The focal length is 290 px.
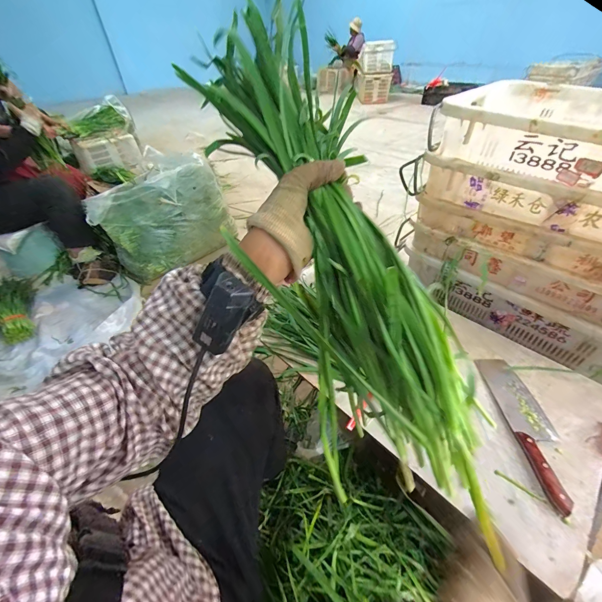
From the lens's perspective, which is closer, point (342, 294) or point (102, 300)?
point (342, 294)

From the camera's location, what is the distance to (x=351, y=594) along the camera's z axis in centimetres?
48.6

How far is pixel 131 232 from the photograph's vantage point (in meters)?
1.29

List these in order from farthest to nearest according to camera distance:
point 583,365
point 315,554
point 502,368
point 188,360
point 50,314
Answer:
point 50,314
point 583,365
point 502,368
point 315,554
point 188,360

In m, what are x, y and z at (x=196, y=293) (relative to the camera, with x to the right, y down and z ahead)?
(-0.103, -0.008, 0.283)

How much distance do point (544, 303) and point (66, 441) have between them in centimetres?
95.7

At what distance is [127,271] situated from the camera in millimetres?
1520

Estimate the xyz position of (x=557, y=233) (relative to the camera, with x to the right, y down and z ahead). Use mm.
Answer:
(557, -150, 636)

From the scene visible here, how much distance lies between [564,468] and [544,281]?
41.9 cm

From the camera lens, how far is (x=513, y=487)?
0.50 meters

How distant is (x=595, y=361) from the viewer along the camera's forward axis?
0.72m

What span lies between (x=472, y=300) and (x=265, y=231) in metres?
0.83

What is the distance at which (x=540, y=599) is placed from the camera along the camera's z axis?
478 mm

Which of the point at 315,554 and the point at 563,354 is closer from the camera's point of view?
the point at 315,554

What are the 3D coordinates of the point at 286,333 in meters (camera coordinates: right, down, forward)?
(-0.039, 0.080, 0.744)

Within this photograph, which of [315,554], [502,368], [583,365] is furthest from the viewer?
[583,365]

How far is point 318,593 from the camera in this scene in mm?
505

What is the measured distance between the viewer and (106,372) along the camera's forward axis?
27.1cm

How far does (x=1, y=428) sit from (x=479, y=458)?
0.65 meters

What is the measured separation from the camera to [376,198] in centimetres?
196.9

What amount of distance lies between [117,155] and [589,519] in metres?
3.02

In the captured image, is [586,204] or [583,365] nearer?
[586,204]

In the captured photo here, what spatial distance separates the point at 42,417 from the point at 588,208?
894 mm
